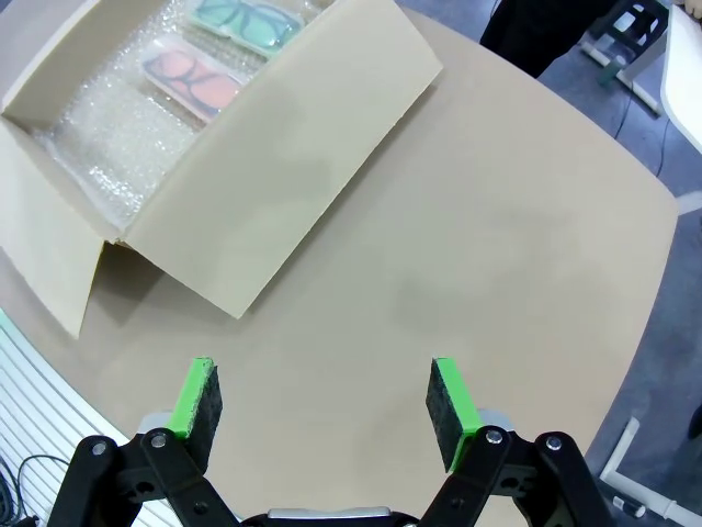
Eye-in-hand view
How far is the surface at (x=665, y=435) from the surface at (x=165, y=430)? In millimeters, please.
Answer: ~1895 mm
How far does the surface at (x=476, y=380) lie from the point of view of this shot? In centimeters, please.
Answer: ~37.1 cm
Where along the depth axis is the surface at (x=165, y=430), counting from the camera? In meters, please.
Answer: ~0.101 m
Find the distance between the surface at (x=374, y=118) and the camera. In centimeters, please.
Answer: ~35.9 cm
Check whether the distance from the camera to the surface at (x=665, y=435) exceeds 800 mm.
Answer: Yes
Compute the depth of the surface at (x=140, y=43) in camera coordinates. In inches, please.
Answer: ~15.7 in
